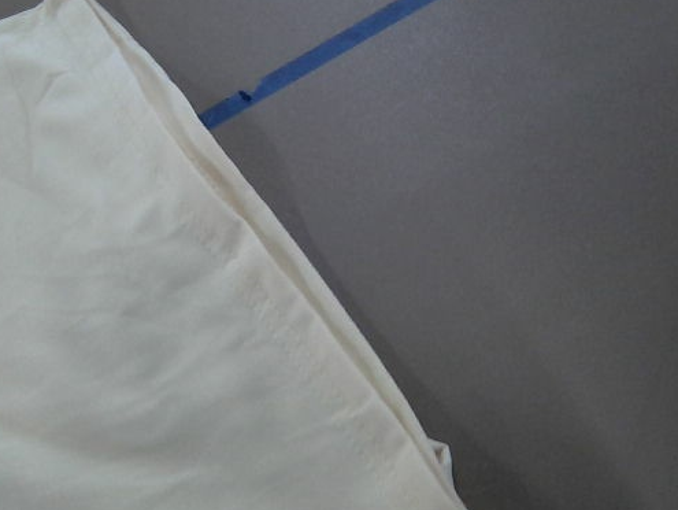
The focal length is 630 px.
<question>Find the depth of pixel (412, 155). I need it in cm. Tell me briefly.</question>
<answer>The distance from the camera to pixel (412, 155) is 26.5 cm.</answer>
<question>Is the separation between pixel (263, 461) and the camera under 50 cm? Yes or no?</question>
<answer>Yes</answer>
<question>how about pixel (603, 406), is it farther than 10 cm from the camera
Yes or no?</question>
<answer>Yes</answer>
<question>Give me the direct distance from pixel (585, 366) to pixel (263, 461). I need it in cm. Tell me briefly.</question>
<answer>The estimated distance from pixel (263, 461) to pixel (585, 366) is 12.2 cm.</answer>
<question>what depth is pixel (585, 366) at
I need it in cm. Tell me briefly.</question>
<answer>Along the camera's viewing axis, pixel (585, 366) is 22.7 cm out.</answer>
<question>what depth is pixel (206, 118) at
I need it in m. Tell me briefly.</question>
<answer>The camera sees pixel (206, 118) at a depth of 0.292 m.</answer>
